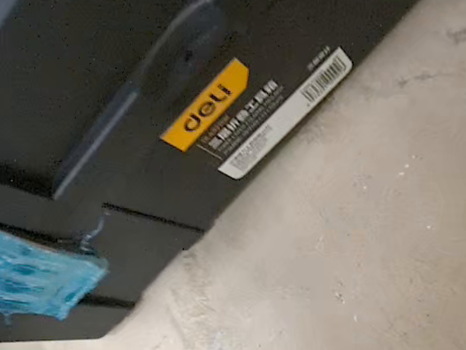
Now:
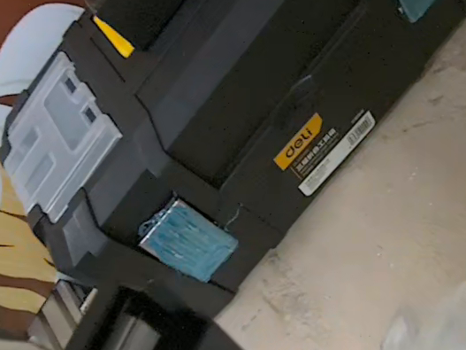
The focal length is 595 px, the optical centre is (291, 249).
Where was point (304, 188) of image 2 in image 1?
[229, 169]
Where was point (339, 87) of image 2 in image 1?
[274, 14]
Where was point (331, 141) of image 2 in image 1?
[270, 99]
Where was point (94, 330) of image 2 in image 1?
moved
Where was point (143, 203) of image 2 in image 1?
out of view
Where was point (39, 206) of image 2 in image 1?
out of view
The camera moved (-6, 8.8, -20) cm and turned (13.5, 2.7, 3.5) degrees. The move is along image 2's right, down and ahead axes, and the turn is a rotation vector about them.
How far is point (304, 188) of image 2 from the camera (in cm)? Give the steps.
Same point in image 1: (229, 169)
Lens distortion: small, but non-square pixels can throw off triangulation
Depth ≈ 51.8 cm
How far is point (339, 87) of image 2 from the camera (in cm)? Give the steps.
Same point in image 1: (274, 14)
Lens distortion: small, but non-square pixels can throw off triangulation
Depth ≈ 46.5 cm
